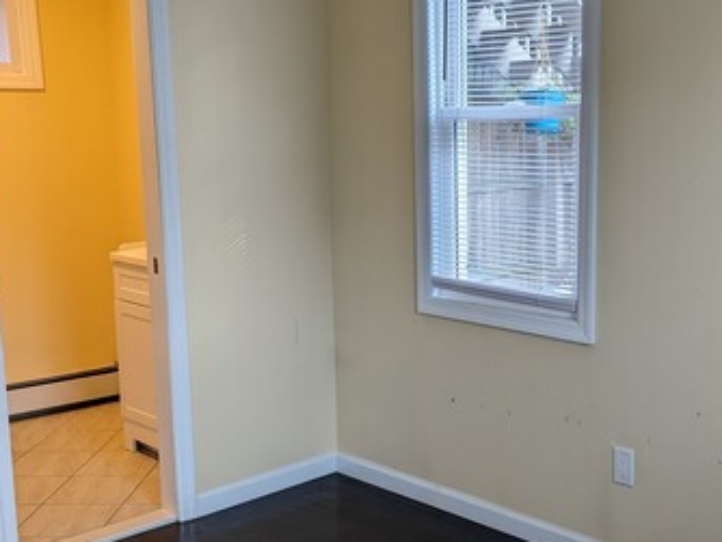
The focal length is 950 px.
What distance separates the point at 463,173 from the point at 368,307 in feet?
2.45

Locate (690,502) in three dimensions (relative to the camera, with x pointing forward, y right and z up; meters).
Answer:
(2.78, 1.00, -0.70)

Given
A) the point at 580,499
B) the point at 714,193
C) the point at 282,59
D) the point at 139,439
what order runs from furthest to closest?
1. the point at 139,439
2. the point at 282,59
3. the point at 580,499
4. the point at 714,193

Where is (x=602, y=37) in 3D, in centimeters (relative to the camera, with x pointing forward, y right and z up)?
(284, 73, 71)

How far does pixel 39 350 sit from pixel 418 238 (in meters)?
2.47

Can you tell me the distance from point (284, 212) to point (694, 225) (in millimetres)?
1712

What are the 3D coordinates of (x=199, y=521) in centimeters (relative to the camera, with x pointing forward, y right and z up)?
(366, -60, -95)

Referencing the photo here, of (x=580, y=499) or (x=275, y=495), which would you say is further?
(x=275, y=495)

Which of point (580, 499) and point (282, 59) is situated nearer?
point (580, 499)

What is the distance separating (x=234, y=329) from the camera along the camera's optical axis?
3748 mm

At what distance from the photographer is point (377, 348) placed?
3847 mm

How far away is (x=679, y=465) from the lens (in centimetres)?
280

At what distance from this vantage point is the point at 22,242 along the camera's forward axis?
4.99m

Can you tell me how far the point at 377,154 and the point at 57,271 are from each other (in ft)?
7.14

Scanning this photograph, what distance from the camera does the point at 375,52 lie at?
3.66m

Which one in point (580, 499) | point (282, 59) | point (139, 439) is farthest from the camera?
point (139, 439)

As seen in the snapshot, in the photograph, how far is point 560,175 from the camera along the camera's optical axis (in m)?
3.07

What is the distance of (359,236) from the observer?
12.6 ft

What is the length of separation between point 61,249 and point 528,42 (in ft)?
9.67

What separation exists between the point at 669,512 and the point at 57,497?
2.43m

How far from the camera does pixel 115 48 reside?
513 centimetres

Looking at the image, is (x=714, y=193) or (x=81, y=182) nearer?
(x=714, y=193)

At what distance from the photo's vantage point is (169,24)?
3445mm
